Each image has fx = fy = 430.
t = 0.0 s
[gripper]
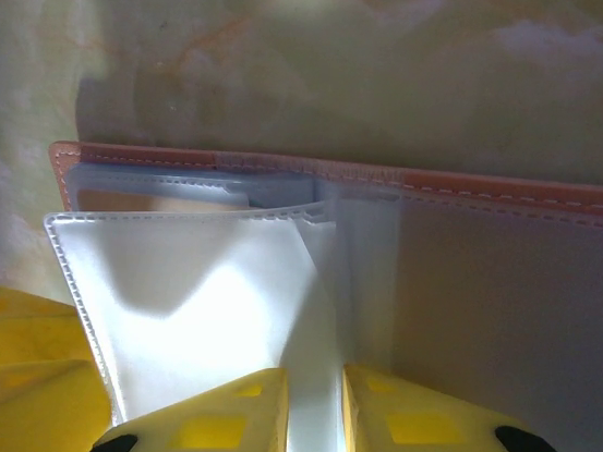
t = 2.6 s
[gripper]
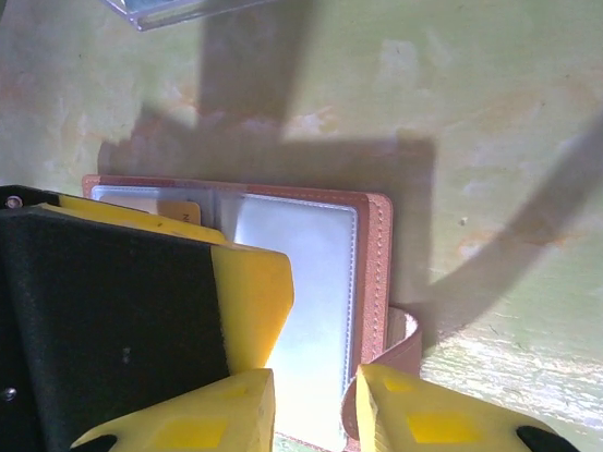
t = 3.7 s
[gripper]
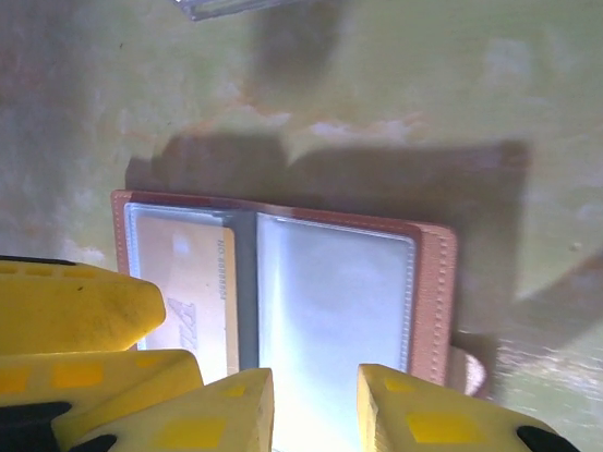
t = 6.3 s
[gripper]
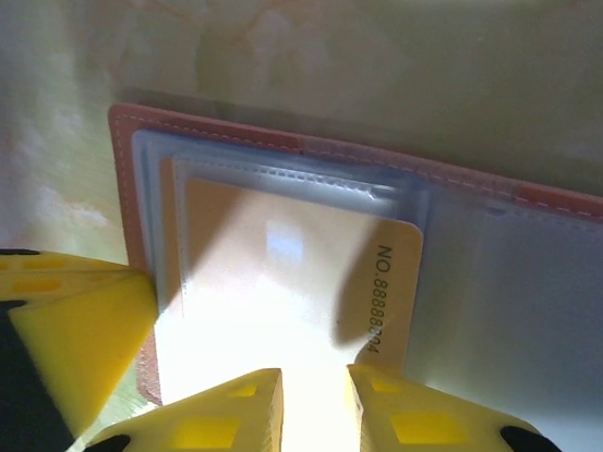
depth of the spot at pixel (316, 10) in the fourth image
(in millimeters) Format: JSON {"estimate_mm": 83}
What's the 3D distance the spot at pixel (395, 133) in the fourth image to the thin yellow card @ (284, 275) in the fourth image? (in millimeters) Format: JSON {"estimate_mm": 42}
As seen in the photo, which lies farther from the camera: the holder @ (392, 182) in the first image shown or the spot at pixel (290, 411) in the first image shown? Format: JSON {"estimate": "spot at pixel (290, 411) in the first image shown"}
